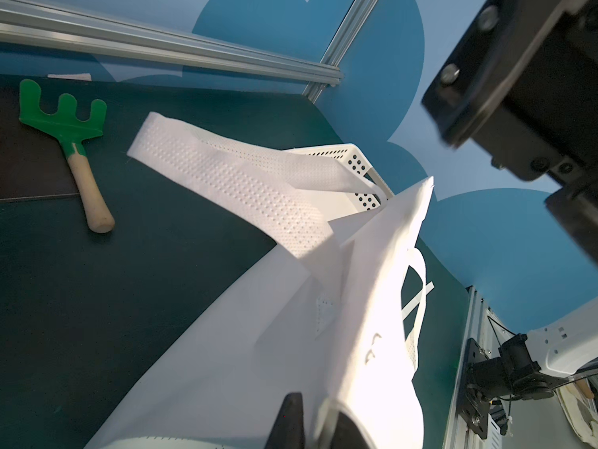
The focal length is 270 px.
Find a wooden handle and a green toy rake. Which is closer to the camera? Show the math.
Wooden handle: at (99, 219), depth ≈ 25.8 cm
Green toy rake: at (59, 124), depth ≈ 28.7 cm
Depths: 25.8 < 28.7
Closer: wooden handle
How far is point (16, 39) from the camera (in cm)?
27.7
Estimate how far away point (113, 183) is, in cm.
30.1
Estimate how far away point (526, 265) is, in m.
0.696
